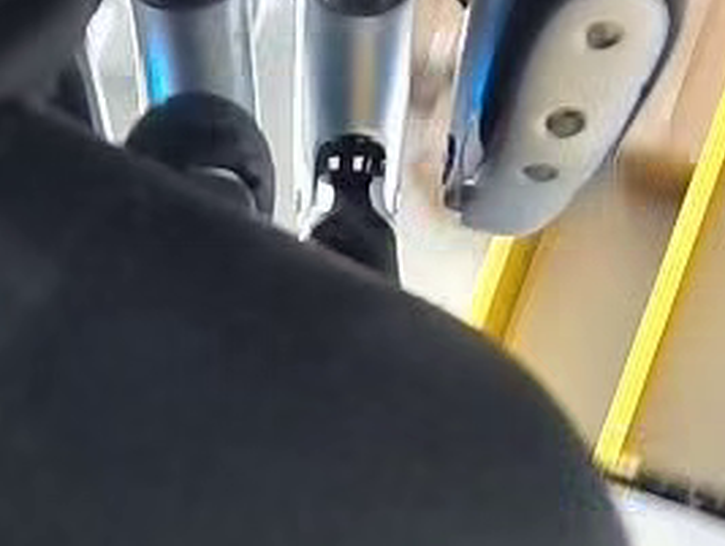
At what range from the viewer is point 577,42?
10.0 cm

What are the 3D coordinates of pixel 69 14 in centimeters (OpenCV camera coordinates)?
(-1.9, -1.6, 5.1)

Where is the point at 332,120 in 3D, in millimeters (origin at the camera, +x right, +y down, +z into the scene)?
(-5, -25, 139)

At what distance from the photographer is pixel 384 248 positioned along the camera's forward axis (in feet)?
0.48

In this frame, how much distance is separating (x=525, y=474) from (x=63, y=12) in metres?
0.04

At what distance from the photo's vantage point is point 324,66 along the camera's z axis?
0.424ft

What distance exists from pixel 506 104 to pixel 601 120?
0.048 ft

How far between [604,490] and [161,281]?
0.04 metres

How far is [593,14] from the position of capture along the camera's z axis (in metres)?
0.10

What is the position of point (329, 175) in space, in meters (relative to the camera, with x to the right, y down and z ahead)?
(-0.006, -0.017, 0.148)

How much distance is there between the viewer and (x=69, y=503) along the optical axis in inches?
1.74

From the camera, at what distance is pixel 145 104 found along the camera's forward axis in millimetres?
134

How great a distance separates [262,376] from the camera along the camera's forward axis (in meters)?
0.05

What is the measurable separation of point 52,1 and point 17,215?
0.01 metres

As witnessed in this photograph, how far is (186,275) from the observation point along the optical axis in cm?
5.5

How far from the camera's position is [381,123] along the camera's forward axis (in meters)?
0.14

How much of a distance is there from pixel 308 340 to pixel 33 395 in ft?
0.06

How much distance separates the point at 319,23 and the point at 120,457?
90 millimetres
